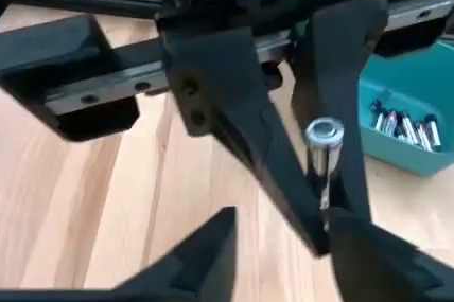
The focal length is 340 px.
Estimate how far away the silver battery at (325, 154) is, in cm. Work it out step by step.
Physical size ≈ 3.0 cm
Endpoints: (325, 118), (325, 208)
Apparent size = 208 - 118 = 90 px
Depth = focal length × physical size / apparent size = 340 × 3.0 / 90 = 11.3 cm
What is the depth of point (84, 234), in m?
0.29
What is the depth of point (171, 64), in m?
0.11
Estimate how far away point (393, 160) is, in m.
0.37
